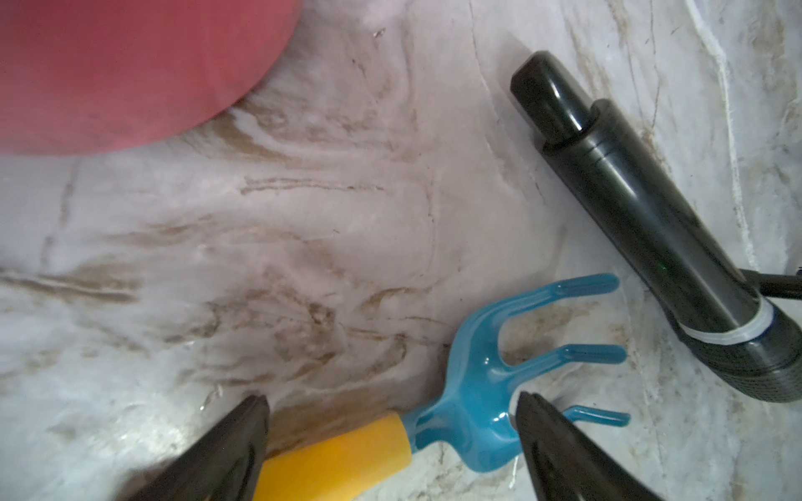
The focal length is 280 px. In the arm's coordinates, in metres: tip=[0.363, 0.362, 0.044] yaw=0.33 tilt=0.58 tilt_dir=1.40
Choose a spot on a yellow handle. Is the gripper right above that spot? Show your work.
Yellow handle: at (335, 468)
Spot straight below the gripper: (379, 379)
Error right in the image ≈ -0.019 m
Error up in the image ≈ -0.021 m
Image right, in the arm's axes = (cos(yaw), sin(yaw)) = (cos(0.33), sin(0.33)) = (0.946, 0.324)
Image up, in the arm's axes = (-sin(yaw), cos(yaw)) = (-0.324, 0.946)
Move = error right × image right + error up × image up = -0.019 × (0.946, 0.324) + (-0.021) × (-0.324, 0.946) = (-0.011, -0.026) m
Goal = tip + move = (0.363, 0.362) + (-0.011, -0.026) = (0.352, 0.336) m
Length of the move = √((-0.011)² + (-0.026)²) = 0.028 m
Lined up (within 0.02 m)? 0.028 ≥ 0.02, so no
